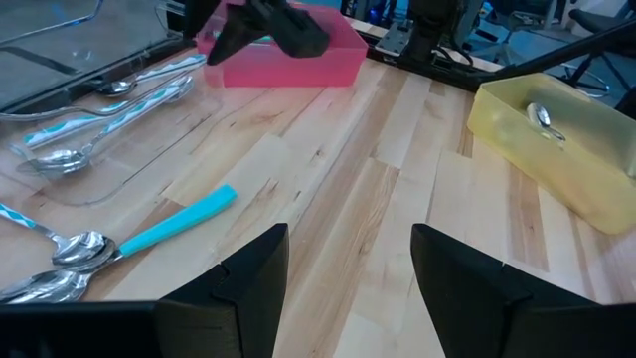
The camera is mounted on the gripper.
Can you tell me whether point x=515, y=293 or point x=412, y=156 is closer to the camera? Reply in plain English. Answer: point x=515, y=293
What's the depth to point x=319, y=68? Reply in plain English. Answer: The depth is 19.4 in.
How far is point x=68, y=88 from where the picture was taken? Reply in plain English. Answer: Close to 15.4 in.
